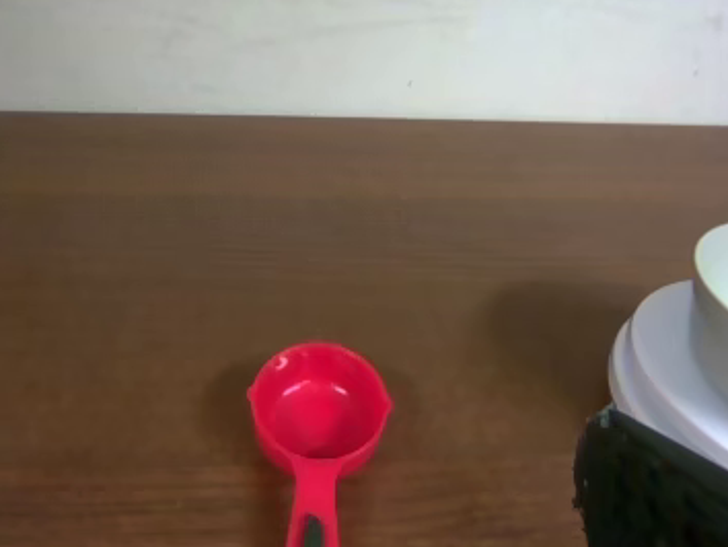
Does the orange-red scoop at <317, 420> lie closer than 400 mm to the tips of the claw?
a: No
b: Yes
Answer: b
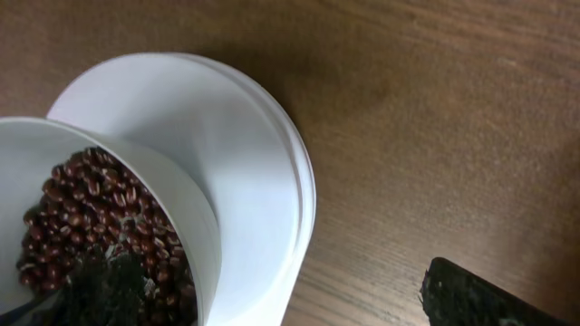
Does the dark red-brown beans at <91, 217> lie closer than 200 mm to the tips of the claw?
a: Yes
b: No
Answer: a
